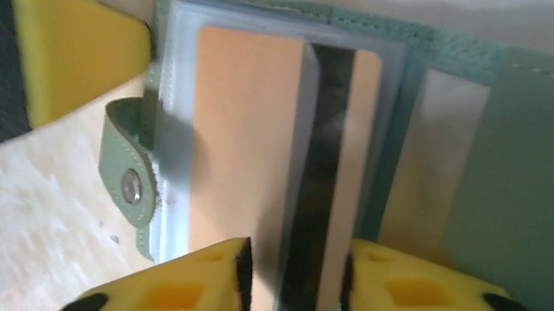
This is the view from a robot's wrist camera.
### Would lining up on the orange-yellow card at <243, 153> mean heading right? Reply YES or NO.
NO.

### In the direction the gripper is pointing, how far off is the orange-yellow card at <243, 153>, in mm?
Estimated 15 millimeters.

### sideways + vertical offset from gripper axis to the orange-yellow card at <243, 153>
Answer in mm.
Go 14 millimeters to the left and 22 millimeters up.

